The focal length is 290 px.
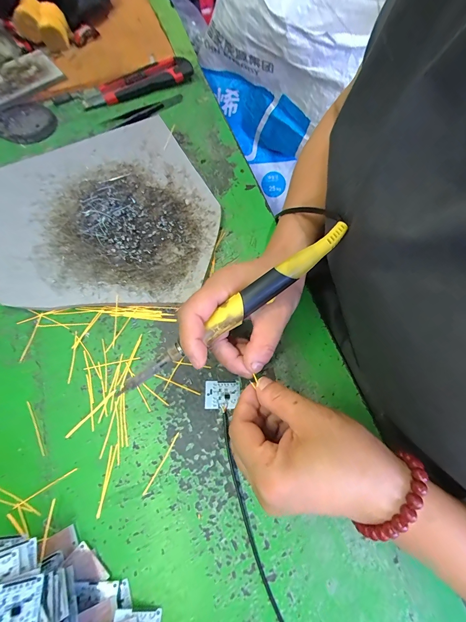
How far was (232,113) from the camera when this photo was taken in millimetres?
835

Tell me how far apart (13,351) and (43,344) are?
0.090 ft

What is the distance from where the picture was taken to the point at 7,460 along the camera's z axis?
0.25 m

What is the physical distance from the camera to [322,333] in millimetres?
296

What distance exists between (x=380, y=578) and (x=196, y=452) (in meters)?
0.16

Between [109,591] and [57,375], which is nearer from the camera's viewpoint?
[109,591]

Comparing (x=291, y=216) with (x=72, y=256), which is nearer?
(x=291, y=216)

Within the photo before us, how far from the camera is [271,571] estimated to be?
0.721ft

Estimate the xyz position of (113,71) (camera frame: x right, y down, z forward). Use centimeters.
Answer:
(-21.9, -43.7, 53.6)

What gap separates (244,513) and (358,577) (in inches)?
3.64

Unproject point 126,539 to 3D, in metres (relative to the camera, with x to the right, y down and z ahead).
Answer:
(-0.083, 0.178, 0.229)

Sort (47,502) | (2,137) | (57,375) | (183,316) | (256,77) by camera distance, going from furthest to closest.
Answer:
(256,77) → (2,137) → (57,375) → (47,502) → (183,316)

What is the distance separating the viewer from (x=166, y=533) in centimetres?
22.9

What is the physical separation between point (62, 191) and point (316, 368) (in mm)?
358

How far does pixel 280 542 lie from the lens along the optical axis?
0.743 feet

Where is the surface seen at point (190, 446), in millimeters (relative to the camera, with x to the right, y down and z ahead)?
(-37, 117, 254)

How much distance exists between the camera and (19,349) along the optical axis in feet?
0.96

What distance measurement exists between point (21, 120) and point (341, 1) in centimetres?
74.0

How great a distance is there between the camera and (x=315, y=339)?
0.965 ft

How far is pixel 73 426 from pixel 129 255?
0.572ft

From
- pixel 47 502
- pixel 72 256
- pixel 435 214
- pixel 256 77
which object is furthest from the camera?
pixel 256 77

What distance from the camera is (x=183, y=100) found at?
44.4 centimetres

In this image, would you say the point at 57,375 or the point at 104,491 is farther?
the point at 57,375
